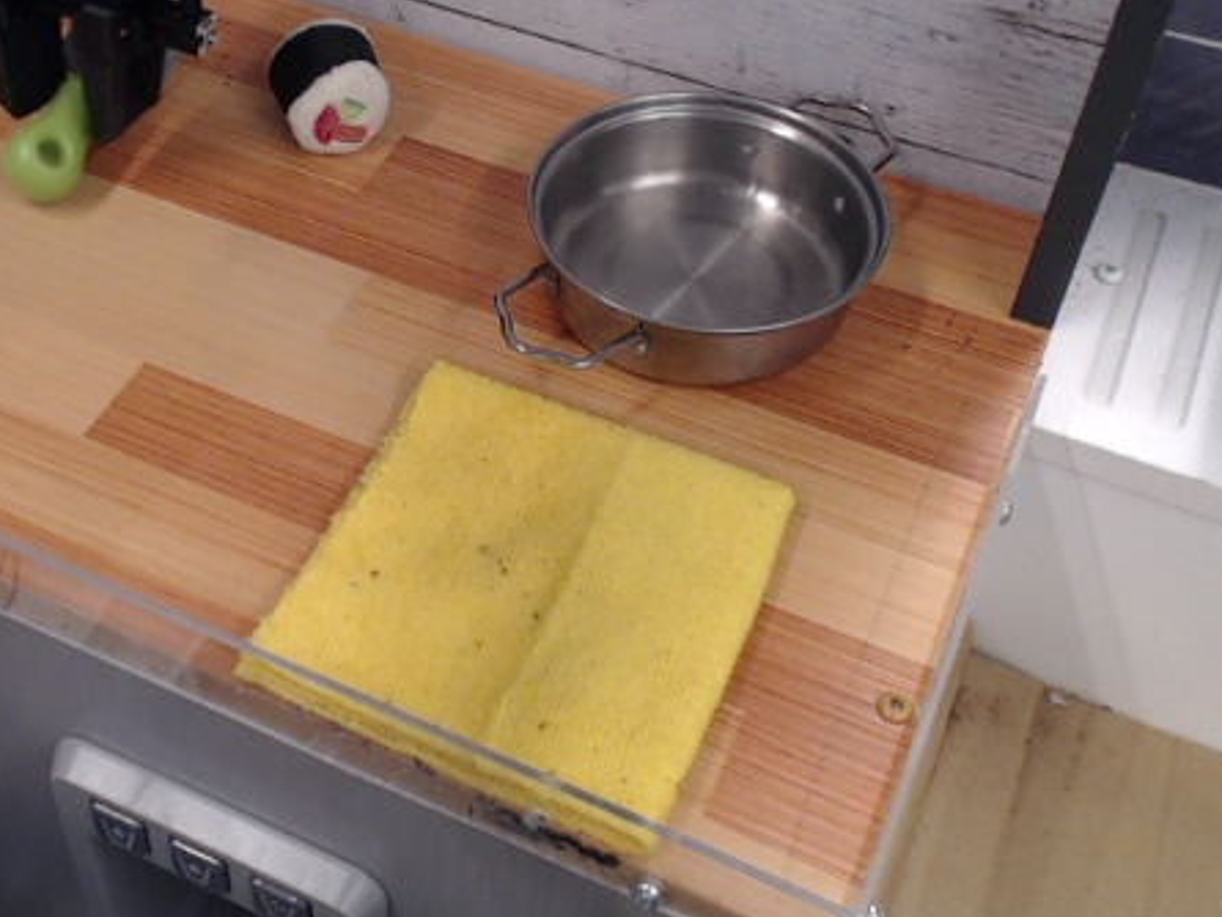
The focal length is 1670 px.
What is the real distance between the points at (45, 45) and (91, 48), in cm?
4.8
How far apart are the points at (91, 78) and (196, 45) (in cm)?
3.7
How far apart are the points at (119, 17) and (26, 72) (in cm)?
6.1
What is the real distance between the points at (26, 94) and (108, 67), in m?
0.05
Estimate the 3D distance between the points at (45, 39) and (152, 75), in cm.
3.9
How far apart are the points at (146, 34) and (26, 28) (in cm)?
5.2
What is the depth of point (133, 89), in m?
0.51
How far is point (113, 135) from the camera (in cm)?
50.5
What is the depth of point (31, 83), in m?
0.53
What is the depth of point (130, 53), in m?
0.48
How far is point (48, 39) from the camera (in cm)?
52.6
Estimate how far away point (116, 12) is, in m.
0.47
